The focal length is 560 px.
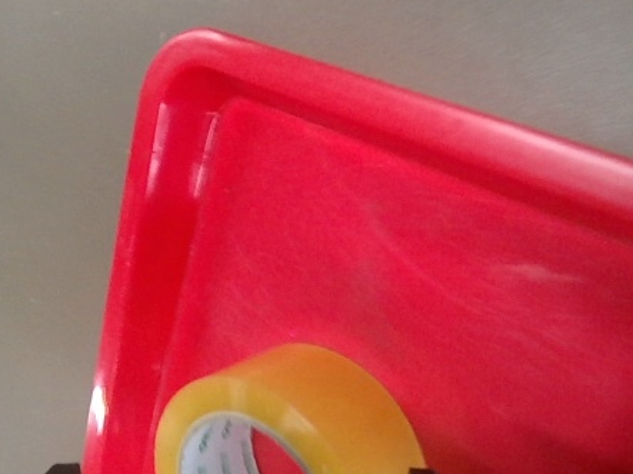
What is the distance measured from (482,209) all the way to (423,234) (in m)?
0.024

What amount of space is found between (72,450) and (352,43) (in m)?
0.330

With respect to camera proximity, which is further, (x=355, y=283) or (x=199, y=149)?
(x=199, y=149)

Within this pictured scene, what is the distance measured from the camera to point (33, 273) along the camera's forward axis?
1.211 feet

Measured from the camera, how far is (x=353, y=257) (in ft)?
0.752

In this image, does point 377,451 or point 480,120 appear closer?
point 480,120

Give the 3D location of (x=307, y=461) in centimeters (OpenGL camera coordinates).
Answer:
(-0.3, -8.0, -19.0)

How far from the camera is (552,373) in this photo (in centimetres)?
19.0

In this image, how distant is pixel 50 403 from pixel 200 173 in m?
0.232

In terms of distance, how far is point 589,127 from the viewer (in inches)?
7.04

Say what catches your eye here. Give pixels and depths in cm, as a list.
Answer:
- red tray [513,306]: 19.5 cm

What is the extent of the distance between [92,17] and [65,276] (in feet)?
0.516

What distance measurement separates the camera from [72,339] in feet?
1.162

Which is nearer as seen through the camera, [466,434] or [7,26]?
[466,434]

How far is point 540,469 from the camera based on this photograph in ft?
0.642

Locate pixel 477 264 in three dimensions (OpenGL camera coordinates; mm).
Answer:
(58, -10, -201)

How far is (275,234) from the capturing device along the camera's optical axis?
0.250 metres

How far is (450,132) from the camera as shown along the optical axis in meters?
0.174
